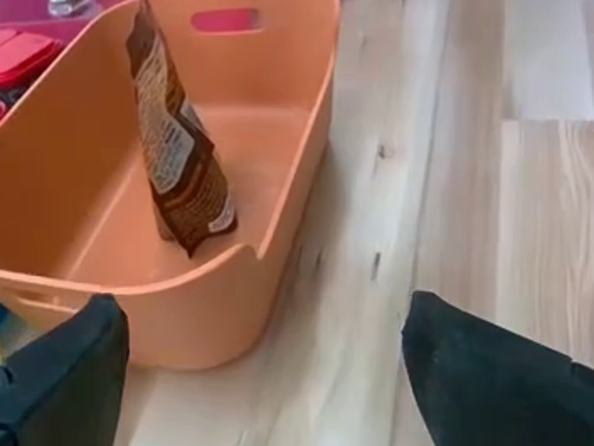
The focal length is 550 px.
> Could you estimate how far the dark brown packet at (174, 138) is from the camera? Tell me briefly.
0.248 m or so.
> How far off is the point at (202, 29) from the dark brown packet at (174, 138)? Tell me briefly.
It comes to 0.107 m.
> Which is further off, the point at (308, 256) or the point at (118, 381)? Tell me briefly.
That's the point at (308, 256).
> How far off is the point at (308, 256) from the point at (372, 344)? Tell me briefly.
Best guess: 0.059 m.
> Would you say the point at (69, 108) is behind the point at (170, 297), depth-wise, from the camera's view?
Yes.
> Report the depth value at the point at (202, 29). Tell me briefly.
That's 0.322 m.
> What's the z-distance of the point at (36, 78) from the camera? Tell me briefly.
0.291 m.
